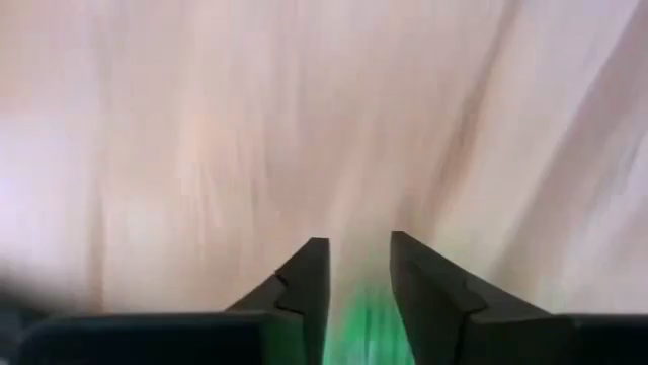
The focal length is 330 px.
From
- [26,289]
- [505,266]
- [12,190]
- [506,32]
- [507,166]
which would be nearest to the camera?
[506,32]

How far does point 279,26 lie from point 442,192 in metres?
0.113

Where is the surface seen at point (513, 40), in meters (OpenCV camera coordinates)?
(0.078, -0.061, 0.135)

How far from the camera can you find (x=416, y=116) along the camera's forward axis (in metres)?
0.155

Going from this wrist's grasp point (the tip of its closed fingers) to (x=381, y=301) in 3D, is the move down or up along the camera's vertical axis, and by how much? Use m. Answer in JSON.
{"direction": "down", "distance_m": 0.053}

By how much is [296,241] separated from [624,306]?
0.603ft

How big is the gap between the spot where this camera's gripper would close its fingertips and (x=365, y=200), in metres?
0.071

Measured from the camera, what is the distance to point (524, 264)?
0.580 feet

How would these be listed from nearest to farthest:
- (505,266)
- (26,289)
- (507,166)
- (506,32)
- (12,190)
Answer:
(506,32) → (507,166) → (505,266) → (12,190) → (26,289)

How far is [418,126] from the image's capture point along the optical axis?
15.7 cm

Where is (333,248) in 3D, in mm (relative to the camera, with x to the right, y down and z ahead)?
(4, 37, 196)

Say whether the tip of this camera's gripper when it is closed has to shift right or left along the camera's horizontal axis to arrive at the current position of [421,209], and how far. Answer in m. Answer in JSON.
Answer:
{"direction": "right", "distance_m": 0.041}

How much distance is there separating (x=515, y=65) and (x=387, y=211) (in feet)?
0.297

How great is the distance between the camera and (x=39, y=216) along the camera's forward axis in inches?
9.14

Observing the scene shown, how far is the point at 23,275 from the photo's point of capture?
0.263m

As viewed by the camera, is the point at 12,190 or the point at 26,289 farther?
the point at 26,289

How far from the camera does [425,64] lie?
0.477 feet

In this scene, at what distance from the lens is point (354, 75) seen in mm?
153

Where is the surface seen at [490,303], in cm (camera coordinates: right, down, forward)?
(3.1, 2.2, 6.1)

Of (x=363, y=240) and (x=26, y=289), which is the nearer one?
(x=363, y=240)

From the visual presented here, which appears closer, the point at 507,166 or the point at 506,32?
the point at 506,32

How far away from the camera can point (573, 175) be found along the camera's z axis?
6.02 inches

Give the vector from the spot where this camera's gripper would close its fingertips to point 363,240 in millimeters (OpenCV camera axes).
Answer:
(11, 12, 81)

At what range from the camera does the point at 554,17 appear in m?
0.129

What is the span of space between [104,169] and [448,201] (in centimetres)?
20.6

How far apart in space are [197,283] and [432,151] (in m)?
0.180

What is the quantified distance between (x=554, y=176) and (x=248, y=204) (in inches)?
6.31
